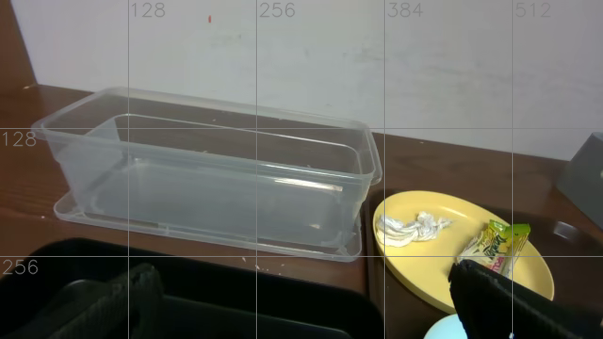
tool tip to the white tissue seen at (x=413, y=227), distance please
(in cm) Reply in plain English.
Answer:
Something like 28.5 centimeters.
